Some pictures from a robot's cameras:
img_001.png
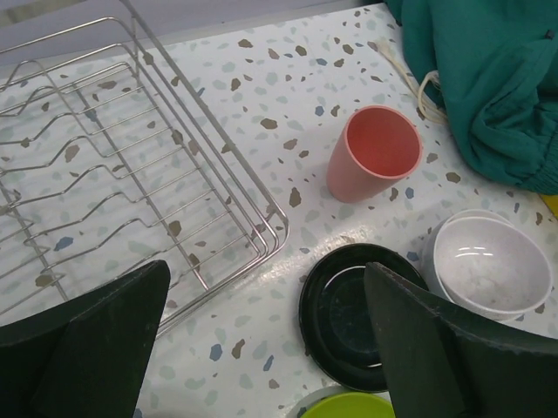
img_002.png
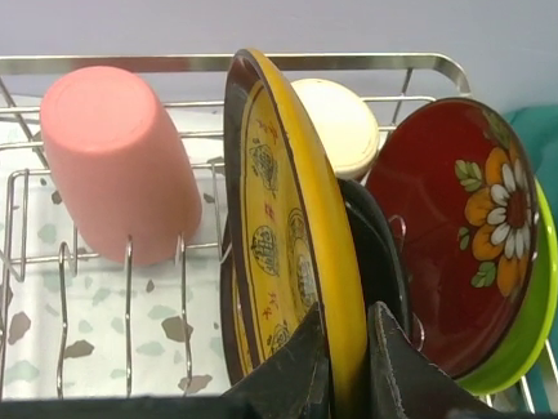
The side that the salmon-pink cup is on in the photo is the left.
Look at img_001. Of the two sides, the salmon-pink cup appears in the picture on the right.
